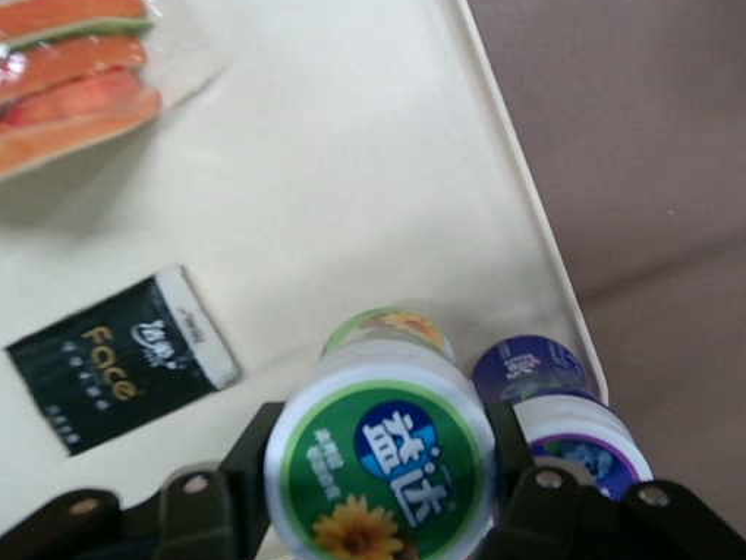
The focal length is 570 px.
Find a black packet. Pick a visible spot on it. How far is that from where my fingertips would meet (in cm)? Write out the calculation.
Where the fingertips would meet: pixel (391, 422), depth ~ 15.5 cm
Black packet: pixel (122, 362), depth ~ 22.4 cm
Ahead = object depth - fingertip depth = 22.4 - 15.5 = 6.9 cm
Right of the fingertips ~ -11.2 cm
Down from the fingertips ~ 0.1 cm
Total distance = sqrt(ahead**2 + right**2 + down**2) = sqrt(6.9**2 + (-11.2)**2 + 0.1**2) = 13.2 cm
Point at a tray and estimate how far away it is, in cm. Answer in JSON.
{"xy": [343, 175], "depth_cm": 24.0}
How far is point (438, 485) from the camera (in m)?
0.129
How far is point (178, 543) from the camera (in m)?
0.085
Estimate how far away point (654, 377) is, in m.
0.250
